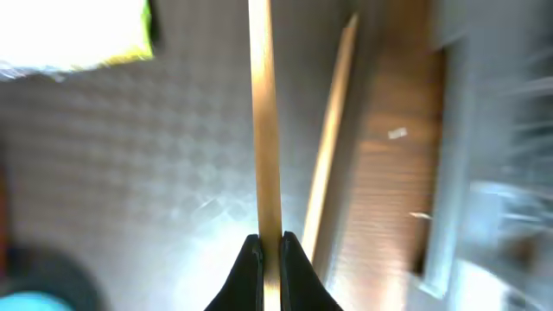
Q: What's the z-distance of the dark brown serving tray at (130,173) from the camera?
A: 8.6 in
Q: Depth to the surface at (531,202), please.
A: 7.3 in
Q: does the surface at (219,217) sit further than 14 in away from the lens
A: no
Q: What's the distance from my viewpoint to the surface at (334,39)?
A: 7.7 in
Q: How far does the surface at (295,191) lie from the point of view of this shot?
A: 8.1 in
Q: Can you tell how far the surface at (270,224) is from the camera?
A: 3.4 in
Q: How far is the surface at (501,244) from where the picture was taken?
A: 7.5 in
